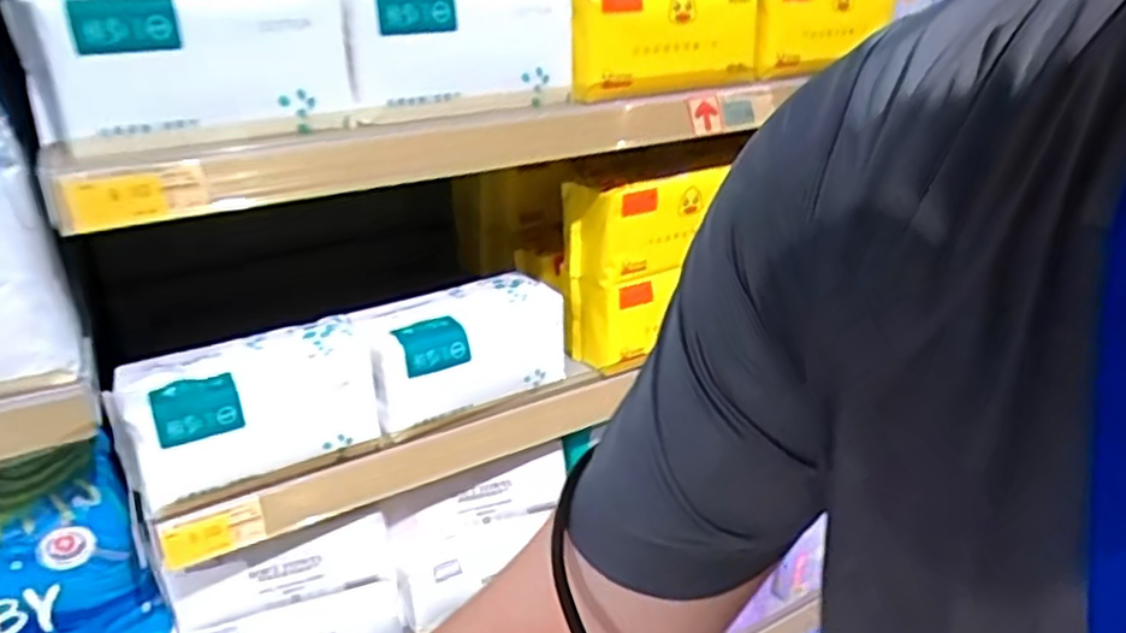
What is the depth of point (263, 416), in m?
0.661
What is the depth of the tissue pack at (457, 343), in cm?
80.5
